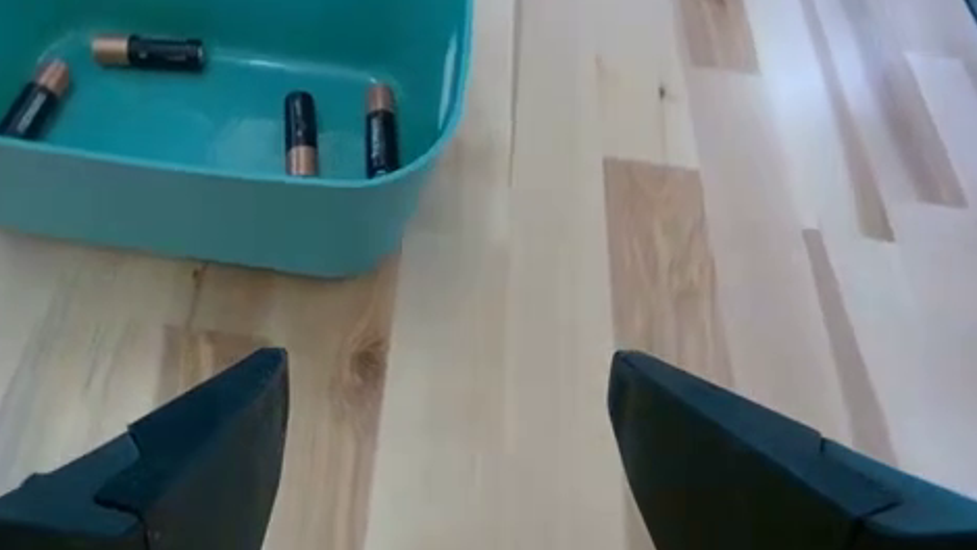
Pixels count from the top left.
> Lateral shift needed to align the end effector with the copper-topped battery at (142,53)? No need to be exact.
left: 5 inches
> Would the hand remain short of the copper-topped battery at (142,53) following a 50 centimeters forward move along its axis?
no
